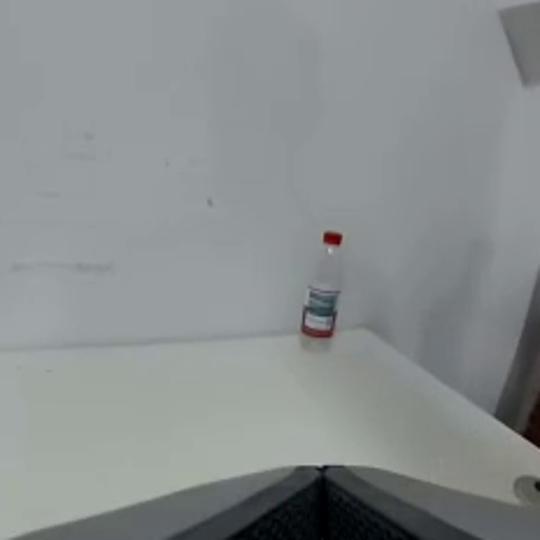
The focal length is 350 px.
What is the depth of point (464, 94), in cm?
80.5
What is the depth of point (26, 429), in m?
0.343
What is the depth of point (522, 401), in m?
1.084
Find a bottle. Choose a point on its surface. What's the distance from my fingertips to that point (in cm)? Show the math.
Where the fingertips would meet: at (346, 445), depth ≈ 11.0 cm
Bottle: at (322, 306), depth ≈ 63.6 cm
Ahead = object depth - fingertip depth = 63.6 - 11.0 = 52.6 cm
Right of the fingertips ≈ -0.8 cm
Down from the fingertips ≈ -1.4 cm
Total distance = √(ahead² + right² + down²) = √(52.6² + (-0.8)² + (-1.4)²) = 52.6 cm
